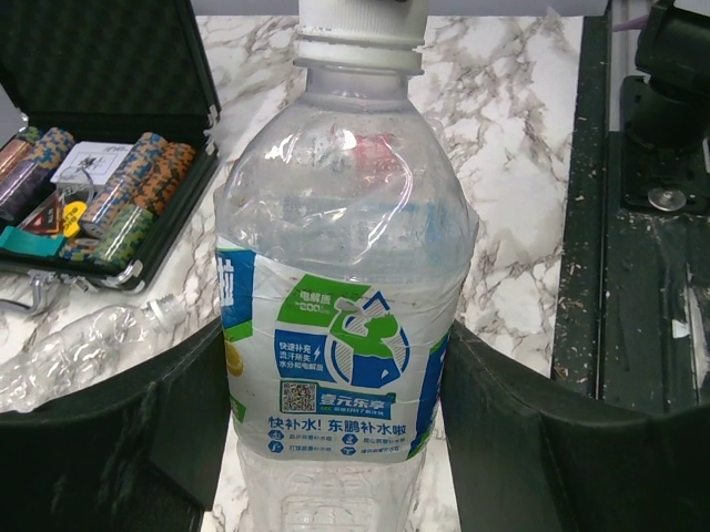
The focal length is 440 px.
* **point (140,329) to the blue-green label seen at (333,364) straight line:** 0.314 m
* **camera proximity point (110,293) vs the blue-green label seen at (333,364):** The blue-green label seen at (333,364)
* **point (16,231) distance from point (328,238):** 0.517 m
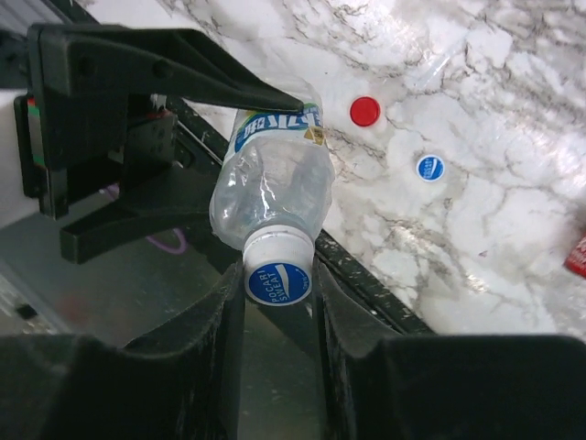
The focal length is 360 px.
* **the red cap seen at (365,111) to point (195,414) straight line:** 0.371 m
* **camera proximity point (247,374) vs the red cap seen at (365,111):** The red cap seen at (365,111)
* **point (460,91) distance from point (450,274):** 0.201 m
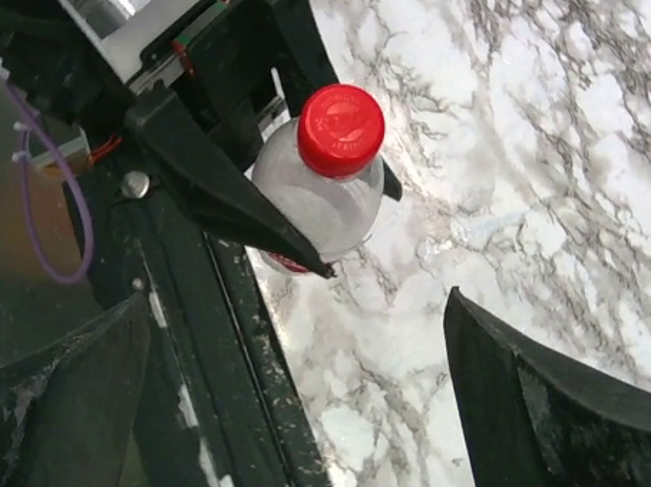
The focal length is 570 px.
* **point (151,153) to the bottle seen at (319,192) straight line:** 0.073 m
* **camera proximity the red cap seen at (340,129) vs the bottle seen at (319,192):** The red cap
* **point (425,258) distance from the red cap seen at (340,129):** 0.332 m
